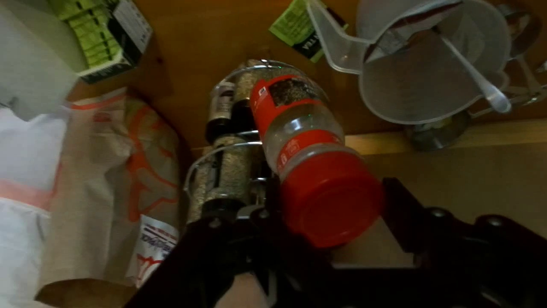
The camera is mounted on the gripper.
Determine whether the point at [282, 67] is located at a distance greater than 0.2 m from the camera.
yes
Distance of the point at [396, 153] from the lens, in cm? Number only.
53.5
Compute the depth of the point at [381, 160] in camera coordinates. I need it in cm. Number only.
53.4
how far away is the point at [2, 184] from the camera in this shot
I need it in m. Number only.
0.382
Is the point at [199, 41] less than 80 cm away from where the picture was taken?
yes
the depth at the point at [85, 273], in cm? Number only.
32.4
